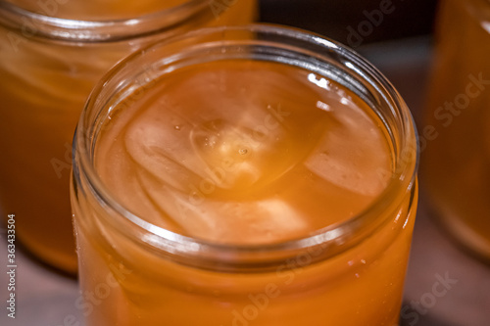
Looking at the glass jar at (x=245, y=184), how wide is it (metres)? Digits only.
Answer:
0.080
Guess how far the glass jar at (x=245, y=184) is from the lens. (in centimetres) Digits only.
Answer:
28.5
